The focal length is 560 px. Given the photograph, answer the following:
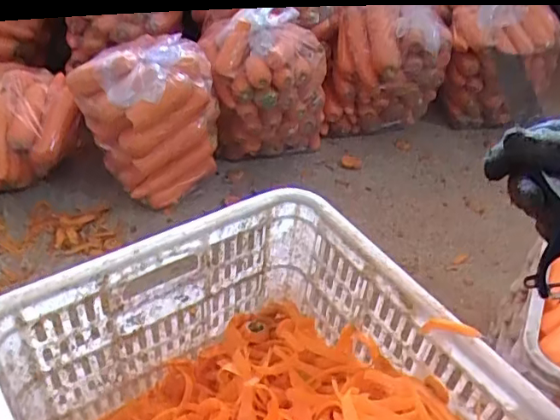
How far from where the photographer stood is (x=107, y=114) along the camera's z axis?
1043mm

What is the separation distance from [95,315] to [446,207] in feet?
2.706

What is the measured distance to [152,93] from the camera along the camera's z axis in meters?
1.067

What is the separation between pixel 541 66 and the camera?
103.5 centimetres

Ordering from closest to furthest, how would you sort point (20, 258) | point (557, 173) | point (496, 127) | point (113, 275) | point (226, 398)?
point (557, 173)
point (113, 275)
point (226, 398)
point (20, 258)
point (496, 127)

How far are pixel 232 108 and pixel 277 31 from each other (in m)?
0.295

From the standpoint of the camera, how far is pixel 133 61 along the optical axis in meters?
1.107

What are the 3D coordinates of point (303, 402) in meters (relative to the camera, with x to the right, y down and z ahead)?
(0.027, 0.218, 0.630)

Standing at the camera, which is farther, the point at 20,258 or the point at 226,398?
the point at 20,258

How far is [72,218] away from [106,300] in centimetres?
56.3

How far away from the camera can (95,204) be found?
121.1 cm

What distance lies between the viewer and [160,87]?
1054 mm

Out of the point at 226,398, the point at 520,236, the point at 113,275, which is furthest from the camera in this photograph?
the point at 520,236

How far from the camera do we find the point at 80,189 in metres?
1.257

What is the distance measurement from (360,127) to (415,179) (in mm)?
249

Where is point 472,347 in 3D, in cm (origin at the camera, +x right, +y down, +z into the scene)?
(18.6, 13.3, 53.8)

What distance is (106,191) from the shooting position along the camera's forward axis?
3.969 feet

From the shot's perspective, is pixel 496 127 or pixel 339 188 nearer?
pixel 339 188

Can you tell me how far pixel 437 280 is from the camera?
3.460 ft

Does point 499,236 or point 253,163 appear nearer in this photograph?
point 499,236

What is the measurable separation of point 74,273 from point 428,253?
0.734m

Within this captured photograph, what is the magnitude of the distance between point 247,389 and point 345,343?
139mm

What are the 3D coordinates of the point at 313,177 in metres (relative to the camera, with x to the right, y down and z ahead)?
(0.086, -0.081, 1.414)
